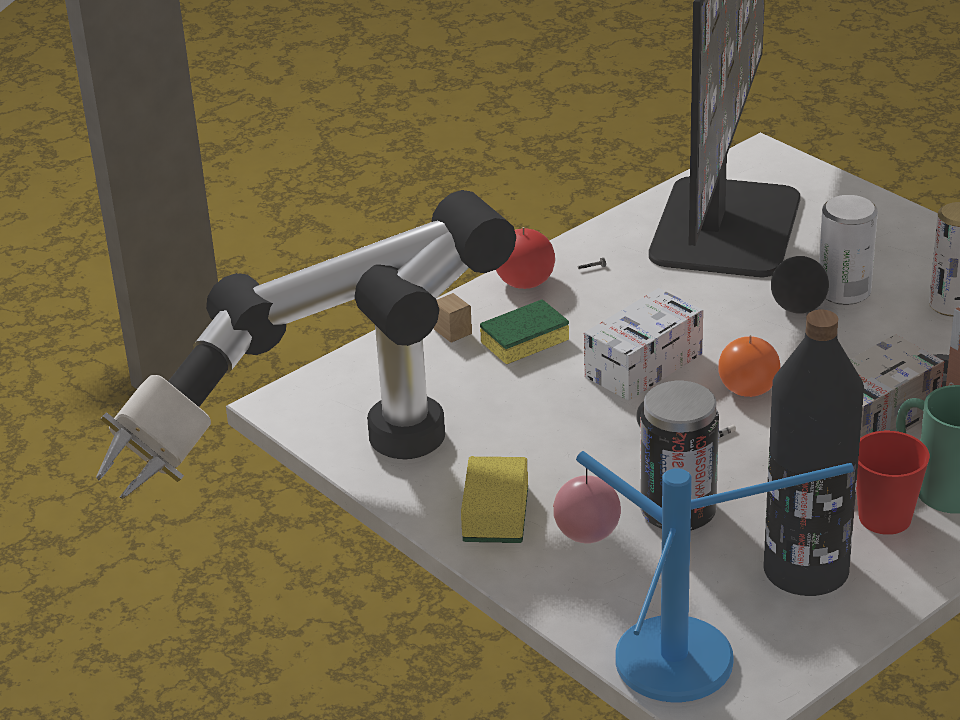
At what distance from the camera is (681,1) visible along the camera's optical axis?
16.722 feet

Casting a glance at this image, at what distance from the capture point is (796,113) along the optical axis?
4601mm

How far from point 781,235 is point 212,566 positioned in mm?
1241

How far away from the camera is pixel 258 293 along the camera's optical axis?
227.5 centimetres

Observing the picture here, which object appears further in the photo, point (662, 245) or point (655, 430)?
point (662, 245)

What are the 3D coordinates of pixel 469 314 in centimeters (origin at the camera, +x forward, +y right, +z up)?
(248.5, -1.3, 5.5)

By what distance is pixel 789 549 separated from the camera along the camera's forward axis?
81.31 inches

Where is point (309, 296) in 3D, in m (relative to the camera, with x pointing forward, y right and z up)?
(2.259, -0.187, 0.070)

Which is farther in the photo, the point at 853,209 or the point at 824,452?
the point at 853,209

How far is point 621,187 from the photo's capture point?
4.37 meters

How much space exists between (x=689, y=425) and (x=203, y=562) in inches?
59.43

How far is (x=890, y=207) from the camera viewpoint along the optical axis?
8.871 feet

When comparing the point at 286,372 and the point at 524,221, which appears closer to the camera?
the point at 286,372

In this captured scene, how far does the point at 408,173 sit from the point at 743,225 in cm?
187.3

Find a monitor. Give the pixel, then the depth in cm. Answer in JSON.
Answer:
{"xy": [737, 207], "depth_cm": 270.1}

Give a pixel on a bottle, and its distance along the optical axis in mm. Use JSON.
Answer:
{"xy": [808, 445], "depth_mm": 1983}

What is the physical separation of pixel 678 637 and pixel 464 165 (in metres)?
2.59

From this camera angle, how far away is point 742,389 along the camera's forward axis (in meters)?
2.35

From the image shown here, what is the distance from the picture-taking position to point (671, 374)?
2417 millimetres
